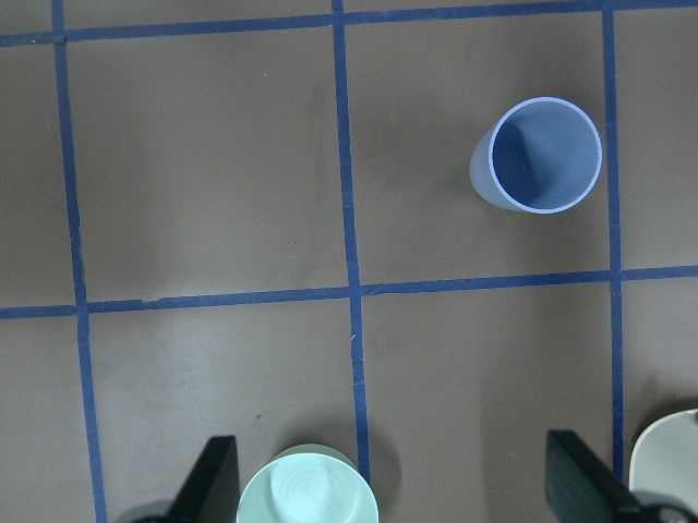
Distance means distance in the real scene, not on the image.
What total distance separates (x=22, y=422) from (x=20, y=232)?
6.80 inches

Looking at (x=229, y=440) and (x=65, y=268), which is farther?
(x=65, y=268)

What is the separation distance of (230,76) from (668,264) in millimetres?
423

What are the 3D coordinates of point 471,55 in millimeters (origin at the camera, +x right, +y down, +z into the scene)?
(104, -180, 440)

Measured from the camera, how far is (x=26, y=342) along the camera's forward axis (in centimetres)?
45.4

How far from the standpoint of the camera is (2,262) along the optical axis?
0.45m

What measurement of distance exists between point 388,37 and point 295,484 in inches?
16.04

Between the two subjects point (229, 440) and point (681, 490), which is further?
point (681, 490)

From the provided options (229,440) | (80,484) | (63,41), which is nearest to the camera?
(229,440)

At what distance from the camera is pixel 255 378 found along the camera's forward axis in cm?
45.9

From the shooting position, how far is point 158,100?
439 mm

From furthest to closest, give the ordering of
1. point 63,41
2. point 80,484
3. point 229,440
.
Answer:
point 80,484
point 63,41
point 229,440

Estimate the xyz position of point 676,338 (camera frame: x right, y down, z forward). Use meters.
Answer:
(0.297, 0.070, 0.461)

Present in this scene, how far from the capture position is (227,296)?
1.487 ft

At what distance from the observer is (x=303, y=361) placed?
459 millimetres

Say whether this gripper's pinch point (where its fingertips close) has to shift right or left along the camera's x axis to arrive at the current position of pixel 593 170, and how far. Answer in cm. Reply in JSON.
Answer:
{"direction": "right", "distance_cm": 15.6}

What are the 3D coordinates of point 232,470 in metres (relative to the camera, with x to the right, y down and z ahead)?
(-0.033, 0.058, 0.140)

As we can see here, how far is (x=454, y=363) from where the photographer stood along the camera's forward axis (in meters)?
0.46

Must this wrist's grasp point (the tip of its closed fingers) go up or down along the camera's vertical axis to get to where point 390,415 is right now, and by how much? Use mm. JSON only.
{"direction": "down", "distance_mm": 83}

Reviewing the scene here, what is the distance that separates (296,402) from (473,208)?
237mm

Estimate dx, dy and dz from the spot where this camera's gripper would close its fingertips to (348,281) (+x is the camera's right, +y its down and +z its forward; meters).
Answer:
(-0.014, -0.040, 0.293)

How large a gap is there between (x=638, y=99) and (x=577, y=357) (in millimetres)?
236

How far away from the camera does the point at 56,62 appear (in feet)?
1.43

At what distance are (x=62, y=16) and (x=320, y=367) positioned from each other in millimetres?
378

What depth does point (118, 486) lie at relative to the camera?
46.5cm

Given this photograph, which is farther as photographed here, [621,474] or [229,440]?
[621,474]

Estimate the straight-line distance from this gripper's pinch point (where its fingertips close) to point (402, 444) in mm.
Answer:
326
